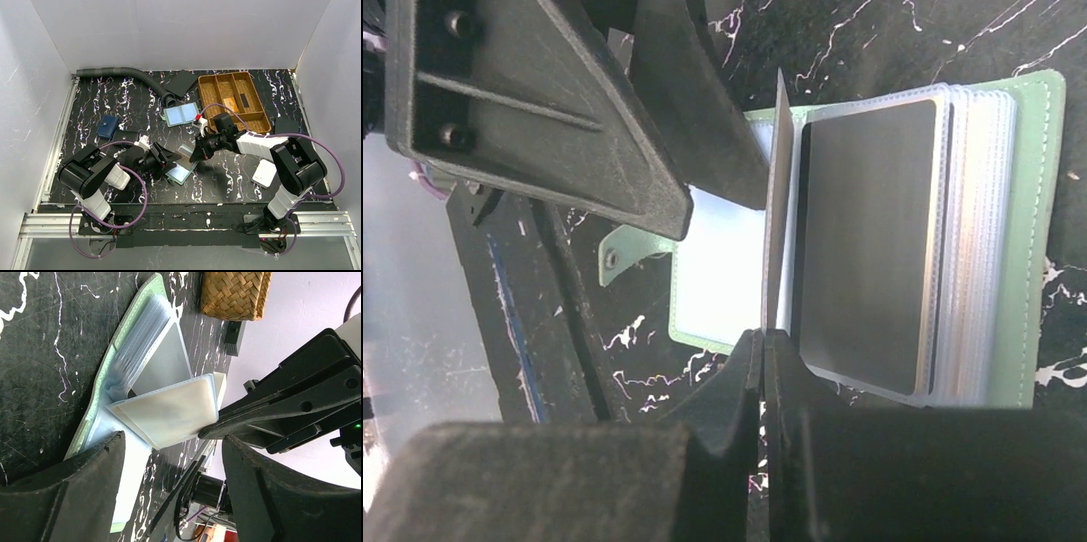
Okay, pixel column 806, row 254 versus pixel column 892, row 243: which one's closer to the camera?
1) pixel column 806, row 254 2) pixel column 892, row 243
2
The dark card seen at column 867, row 237 — depth?
1) 6.0 inches 2) 3.2 inches 3) 1.7 inches
1
Tell me the distance from the viewpoint to pixel column 882, row 196.
1) 4.1 inches 2) 2.9 inches 3) 5.9 inches 4) 2.0 inches
3
How much distance separates the camera from pixel column 875, row 237?
1) 6.0 inches 2) 11.1 inches
1
Give the 3D distance separating pixel column 474, row 215 and the dark card seen at column 867, row 237.
1) 14.0 inches 2) 39.7 inches 3) 19.8 inches 4) 28.1 inches
1
